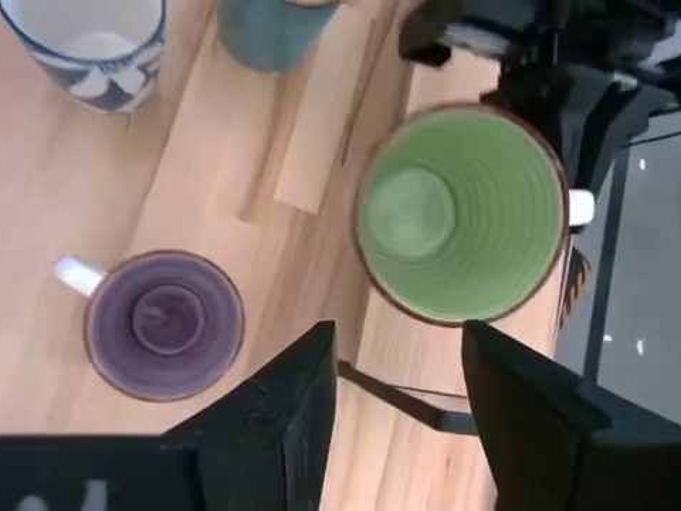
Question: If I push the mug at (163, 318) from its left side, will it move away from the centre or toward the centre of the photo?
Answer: toward the centre

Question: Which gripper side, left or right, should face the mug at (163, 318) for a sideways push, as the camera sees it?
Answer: left

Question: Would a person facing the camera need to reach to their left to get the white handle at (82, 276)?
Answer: no

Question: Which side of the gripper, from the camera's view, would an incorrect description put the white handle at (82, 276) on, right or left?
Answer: right

